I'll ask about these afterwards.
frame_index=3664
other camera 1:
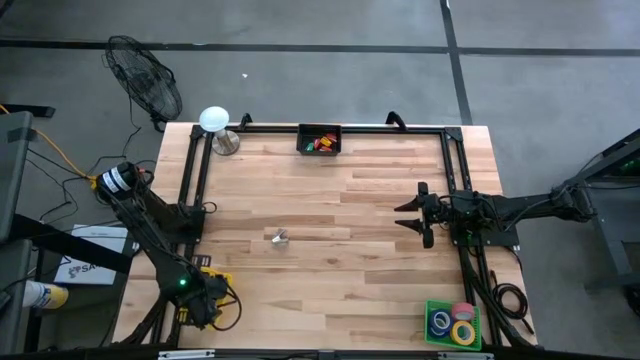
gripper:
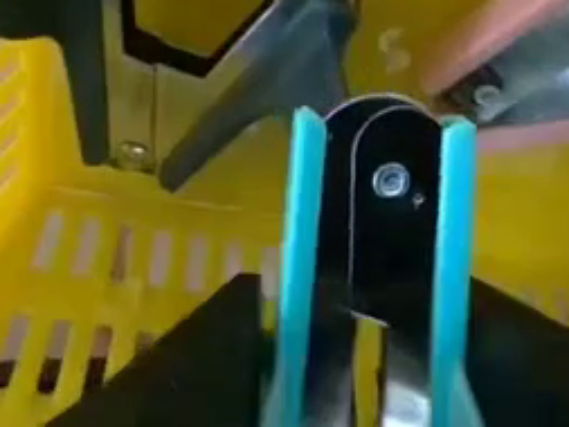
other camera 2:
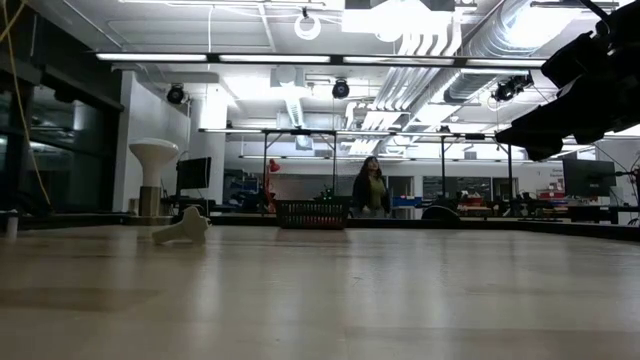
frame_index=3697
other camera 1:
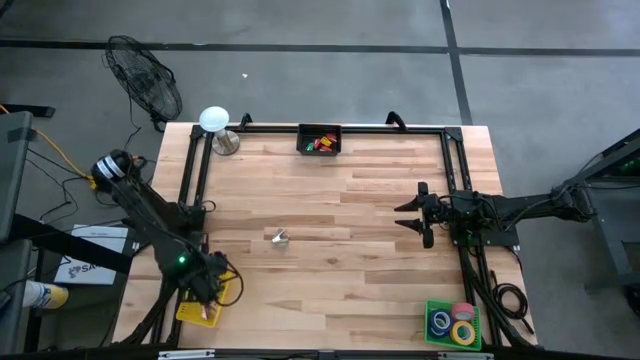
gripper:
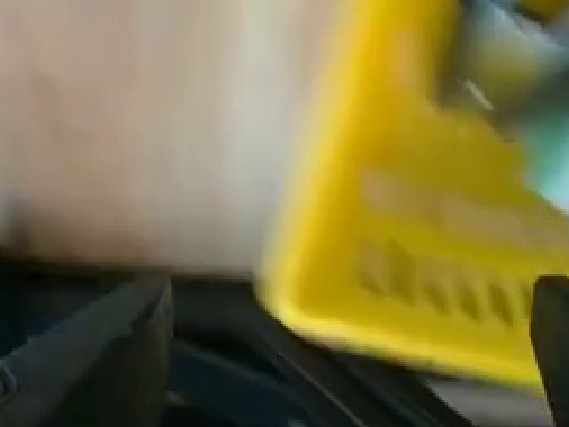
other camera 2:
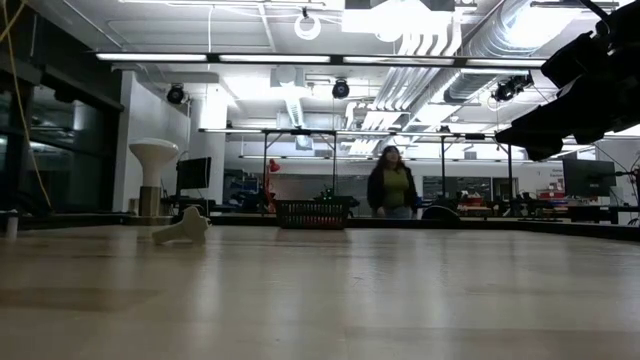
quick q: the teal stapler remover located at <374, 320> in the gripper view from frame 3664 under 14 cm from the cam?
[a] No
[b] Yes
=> [b]
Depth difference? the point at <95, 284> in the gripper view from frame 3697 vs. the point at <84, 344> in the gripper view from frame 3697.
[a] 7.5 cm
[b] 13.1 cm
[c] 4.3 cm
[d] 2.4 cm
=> [b]
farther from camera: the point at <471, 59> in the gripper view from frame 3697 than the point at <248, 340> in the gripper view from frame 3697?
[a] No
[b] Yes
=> [a]
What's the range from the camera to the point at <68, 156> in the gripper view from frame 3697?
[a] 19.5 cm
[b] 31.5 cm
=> [a]
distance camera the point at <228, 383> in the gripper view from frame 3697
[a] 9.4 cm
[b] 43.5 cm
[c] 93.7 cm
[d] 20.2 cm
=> [d]
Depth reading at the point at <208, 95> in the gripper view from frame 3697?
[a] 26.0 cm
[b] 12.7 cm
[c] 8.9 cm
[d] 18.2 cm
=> [d]
